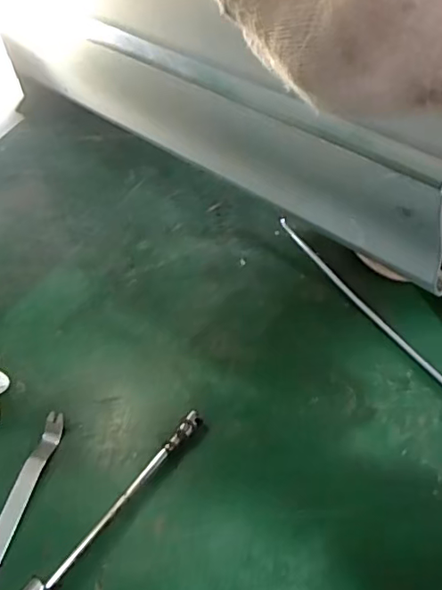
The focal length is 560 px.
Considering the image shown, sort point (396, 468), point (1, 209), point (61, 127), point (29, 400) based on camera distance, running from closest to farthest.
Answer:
point (396, 468) < point (29, 400) < point (1, 209) < point (61, 127)

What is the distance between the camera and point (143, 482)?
644 millimetres

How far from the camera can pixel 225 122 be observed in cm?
46.2

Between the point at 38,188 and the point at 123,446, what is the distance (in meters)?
0.535

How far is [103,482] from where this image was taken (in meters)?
0.651

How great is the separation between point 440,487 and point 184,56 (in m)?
0.536

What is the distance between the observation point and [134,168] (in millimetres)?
1035

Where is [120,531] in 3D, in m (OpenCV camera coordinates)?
(-0.112, 0.265, 0.619)

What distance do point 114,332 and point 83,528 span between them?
28.1 centimetres

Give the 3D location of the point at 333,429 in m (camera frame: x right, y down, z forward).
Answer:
(0.143, 0.170, 0.698)

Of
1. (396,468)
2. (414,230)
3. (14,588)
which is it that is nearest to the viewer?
(414,230)

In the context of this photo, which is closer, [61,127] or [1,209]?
[1,209]

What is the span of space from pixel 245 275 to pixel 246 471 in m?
0.312

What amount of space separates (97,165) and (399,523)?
0.784 meters

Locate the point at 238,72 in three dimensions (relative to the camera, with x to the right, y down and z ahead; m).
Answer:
(0.013, -0.155, 0.407)

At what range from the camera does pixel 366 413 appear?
27.93 inches

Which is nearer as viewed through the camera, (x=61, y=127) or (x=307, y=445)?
(x=307, y=445)

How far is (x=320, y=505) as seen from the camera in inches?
24.77

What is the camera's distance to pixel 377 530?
614 millimetres

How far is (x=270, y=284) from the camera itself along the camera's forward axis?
2.771 feet

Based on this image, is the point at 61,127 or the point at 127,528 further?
the point at 61,127

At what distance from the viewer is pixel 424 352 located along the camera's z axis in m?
0.777

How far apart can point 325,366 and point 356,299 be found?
129 millimetres
